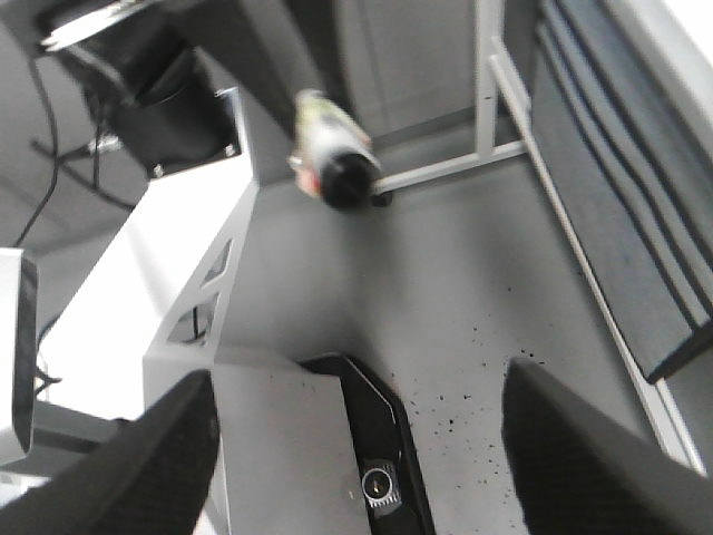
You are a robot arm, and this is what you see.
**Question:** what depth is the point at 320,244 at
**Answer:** I'd estimate 51.0 in.

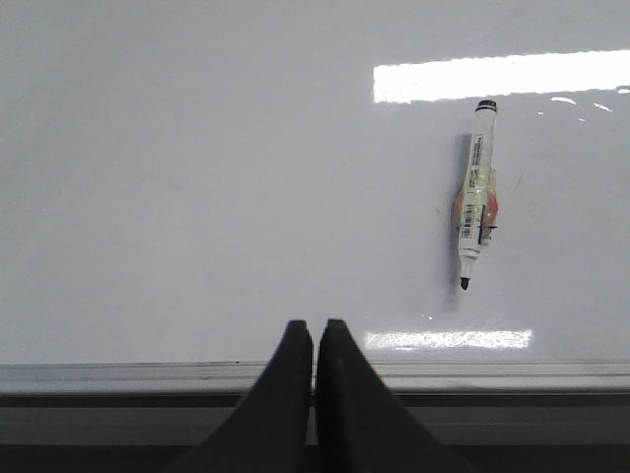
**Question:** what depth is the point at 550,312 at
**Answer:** I'd estimate 13.1 in.

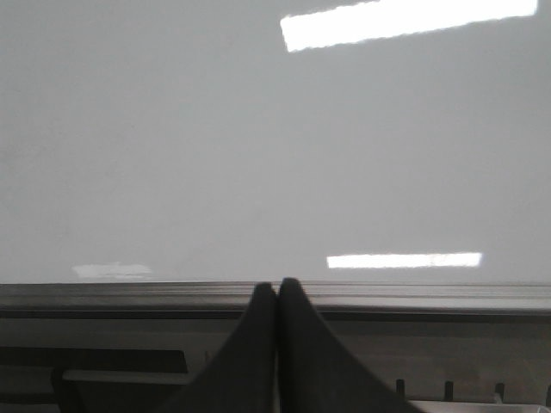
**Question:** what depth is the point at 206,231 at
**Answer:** I'd estimate 13.0 in.

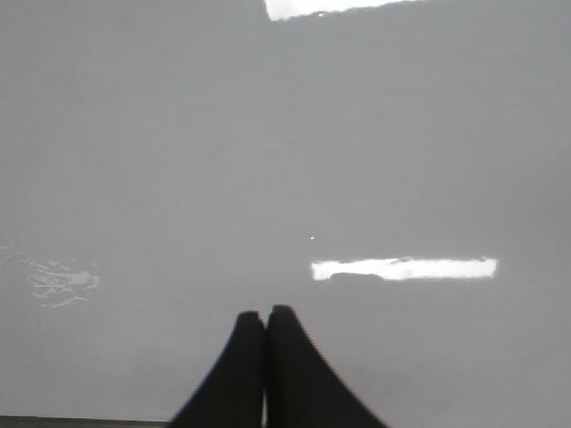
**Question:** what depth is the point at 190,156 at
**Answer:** I'd estimate 15.7 in.

